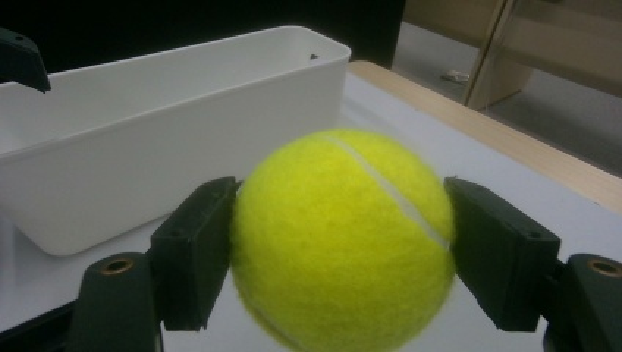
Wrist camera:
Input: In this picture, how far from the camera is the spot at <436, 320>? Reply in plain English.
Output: The depth of the spot at <436, 320> is 20 cm.
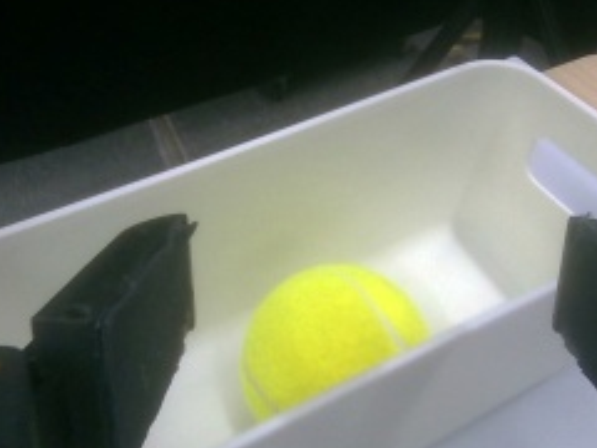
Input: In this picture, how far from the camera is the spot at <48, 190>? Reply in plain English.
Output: The depth of the spot at <48, 190> is 133 cm.
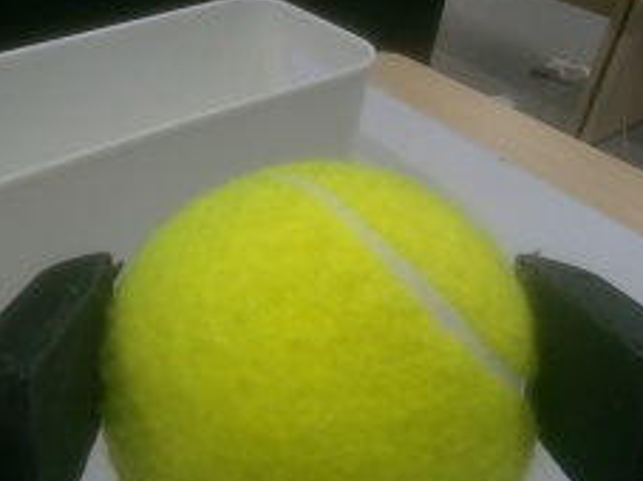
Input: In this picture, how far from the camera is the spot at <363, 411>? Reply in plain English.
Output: The depth of the spot at <363, 411> is 6 cm.
